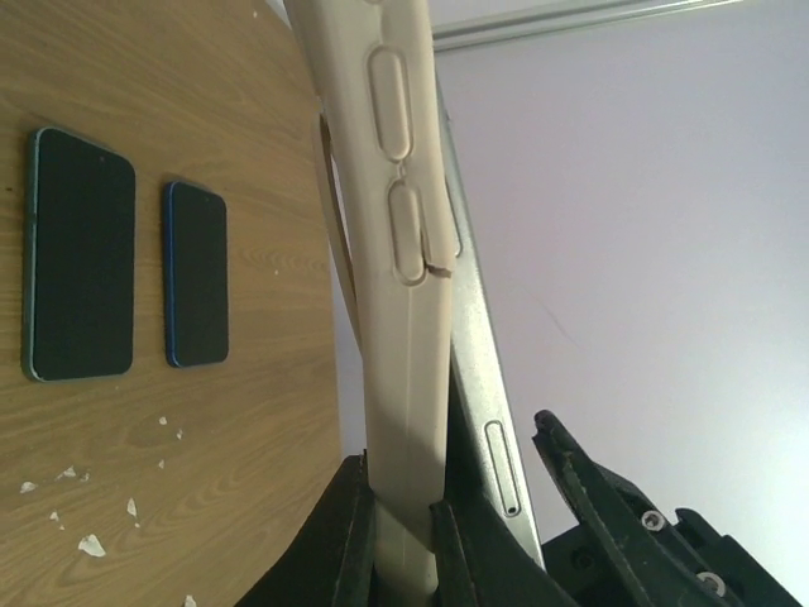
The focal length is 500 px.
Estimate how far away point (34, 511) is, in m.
0.270
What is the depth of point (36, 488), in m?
0.270
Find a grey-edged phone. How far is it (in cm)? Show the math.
Position in the image: (80, 205)
Edges: (77, 379), (80, 139)
Size in pixels = sqrt((80 - 77)^2 + (379 - 139)^2) = 240 px
Actual size: about 14.6 cm
Distance from the camera = focal length * actual size / size in pixels = 500 * 14.6 / 240 = 30.4 cm
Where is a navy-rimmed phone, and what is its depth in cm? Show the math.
Position in the image: (195, 214)
Edges: (194, 184), (197, 364)
Size in pixels = sqrt((197 - 194)^2 + (364 - 184)^2) = 180 px
Actual size: about 14.7 cm
Distance from the camera = focal length * actual size / size in pixels = 500 * 14.7 / 180 = 40.8 cm
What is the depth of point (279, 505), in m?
0.529
